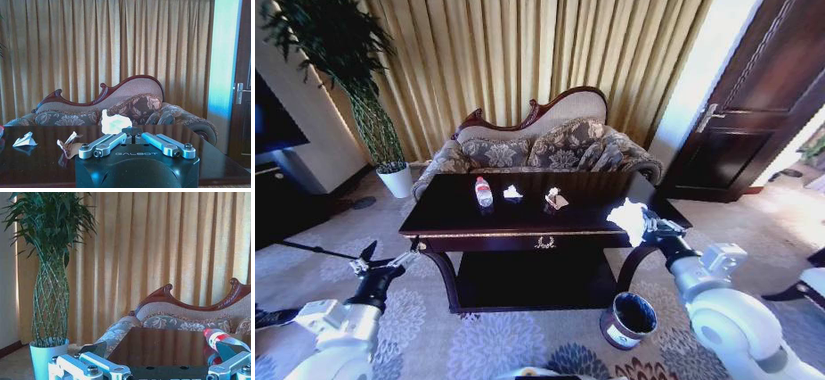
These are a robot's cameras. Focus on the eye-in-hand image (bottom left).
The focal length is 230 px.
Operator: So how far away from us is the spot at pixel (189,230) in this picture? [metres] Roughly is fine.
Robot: About 2.46 metres
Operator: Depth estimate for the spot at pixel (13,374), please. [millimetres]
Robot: About 2257 millimetres
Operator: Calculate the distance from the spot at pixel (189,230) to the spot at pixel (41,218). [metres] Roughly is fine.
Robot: About 1.45 metres
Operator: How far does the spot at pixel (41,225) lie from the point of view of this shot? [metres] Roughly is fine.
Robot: About 1.94 metres
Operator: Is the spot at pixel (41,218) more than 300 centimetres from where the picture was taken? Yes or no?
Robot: No
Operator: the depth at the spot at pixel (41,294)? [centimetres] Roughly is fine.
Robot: About 208 centimetres
